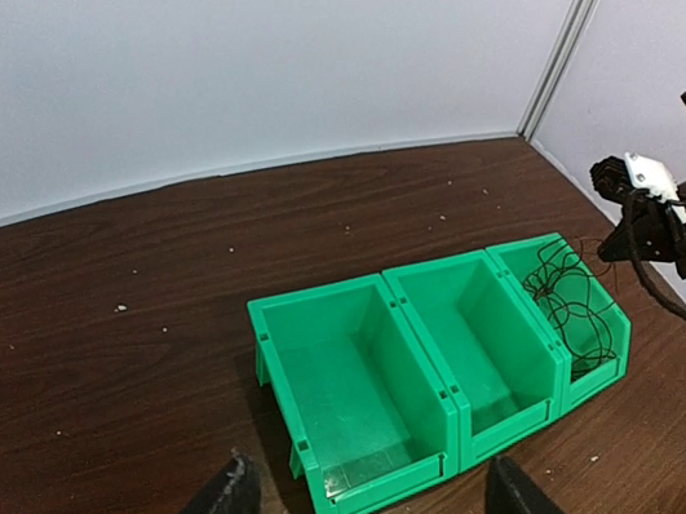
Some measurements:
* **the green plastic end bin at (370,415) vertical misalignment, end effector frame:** down by 19.6 centimeters
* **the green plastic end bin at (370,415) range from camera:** 36.9 centimeters
